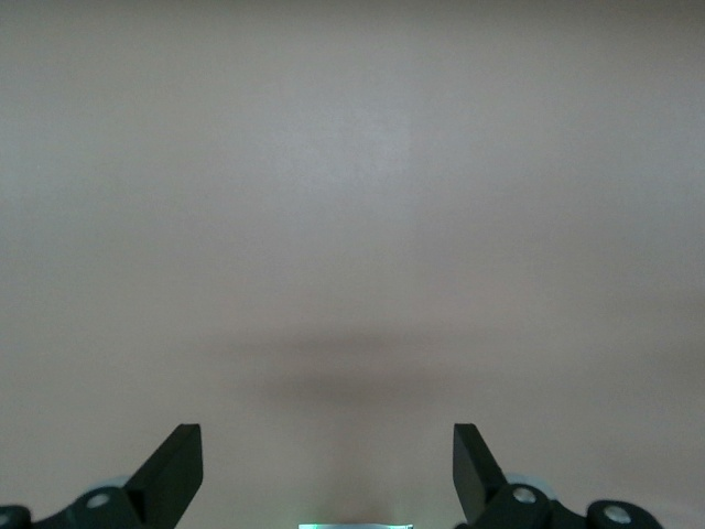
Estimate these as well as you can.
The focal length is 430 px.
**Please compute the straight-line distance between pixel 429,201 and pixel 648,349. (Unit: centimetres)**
They're about 42.4 cm apart.

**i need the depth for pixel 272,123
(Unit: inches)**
25.1 in.

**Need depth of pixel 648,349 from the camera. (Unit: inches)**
Pixel 648,349 sits about 26.5 in away.

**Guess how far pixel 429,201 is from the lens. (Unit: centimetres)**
Around 64.9 cm.

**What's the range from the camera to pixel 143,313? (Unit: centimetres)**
I'd say 67.7 cm.

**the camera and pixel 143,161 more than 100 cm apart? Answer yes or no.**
no

